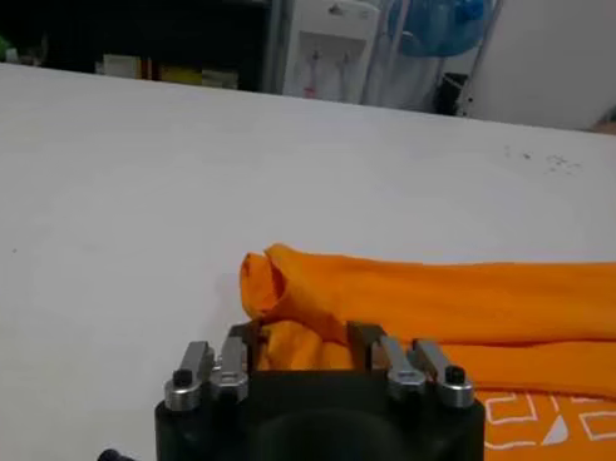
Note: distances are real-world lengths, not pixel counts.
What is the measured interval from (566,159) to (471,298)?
1.427ft

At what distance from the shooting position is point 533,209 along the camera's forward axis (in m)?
0.44

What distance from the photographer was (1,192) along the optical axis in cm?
30.2

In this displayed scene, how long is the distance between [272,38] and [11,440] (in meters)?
1.62

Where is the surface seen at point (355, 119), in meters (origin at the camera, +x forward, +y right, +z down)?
(0.595, 0.067, -0.157)

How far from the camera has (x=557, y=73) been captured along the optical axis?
1.99 metres

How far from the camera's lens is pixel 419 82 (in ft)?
6.26

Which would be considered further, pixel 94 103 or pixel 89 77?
pixel 89 77

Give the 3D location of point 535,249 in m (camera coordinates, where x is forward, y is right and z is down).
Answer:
(0.371, 0.197, 0.017)

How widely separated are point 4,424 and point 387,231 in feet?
0.93

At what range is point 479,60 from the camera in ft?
5.08

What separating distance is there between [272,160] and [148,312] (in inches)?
9.44

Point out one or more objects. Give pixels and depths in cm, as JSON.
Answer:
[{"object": "orange T-shirt", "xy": [471, 301], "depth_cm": 28.2}]

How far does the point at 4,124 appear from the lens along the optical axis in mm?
398

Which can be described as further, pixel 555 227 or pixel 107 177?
pixel 555 227

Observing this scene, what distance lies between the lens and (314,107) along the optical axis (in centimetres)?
61.2

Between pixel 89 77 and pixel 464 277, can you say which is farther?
pixel 89 77

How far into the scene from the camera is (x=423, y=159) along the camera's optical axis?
1.663ft
